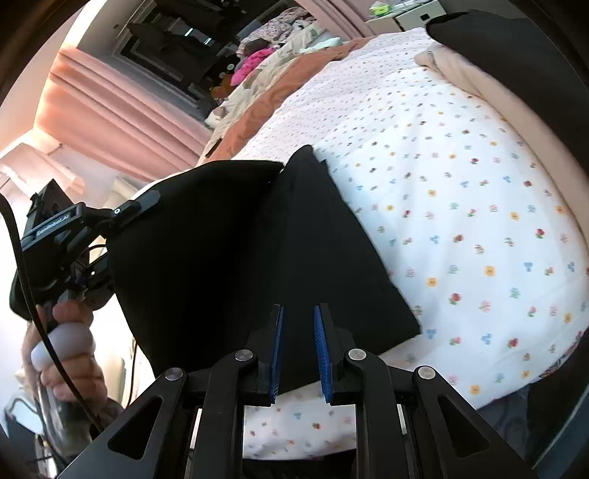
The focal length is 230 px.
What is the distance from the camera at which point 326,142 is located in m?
0.375

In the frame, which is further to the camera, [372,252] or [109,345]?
[109,345]

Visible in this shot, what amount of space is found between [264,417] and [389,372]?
0.603ft

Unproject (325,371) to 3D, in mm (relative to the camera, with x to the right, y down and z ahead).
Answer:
(11, 48, 73)

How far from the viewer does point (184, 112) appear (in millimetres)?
1396

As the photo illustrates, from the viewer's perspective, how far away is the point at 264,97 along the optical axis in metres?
0.752

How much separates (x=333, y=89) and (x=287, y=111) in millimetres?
197

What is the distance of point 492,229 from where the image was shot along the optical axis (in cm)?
12.2

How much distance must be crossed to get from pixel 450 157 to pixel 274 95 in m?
0.744

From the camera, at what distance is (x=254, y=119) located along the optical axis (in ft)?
2.520

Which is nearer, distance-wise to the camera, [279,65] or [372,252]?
[372,252]

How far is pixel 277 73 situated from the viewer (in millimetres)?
909

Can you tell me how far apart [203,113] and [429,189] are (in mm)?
2339

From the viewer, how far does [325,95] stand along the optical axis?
1.720 feet

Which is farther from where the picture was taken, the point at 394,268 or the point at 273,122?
the point at 273,122

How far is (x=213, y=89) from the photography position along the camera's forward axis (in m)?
1.691

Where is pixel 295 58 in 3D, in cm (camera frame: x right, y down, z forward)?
(0.3, -82.2, 80.4)
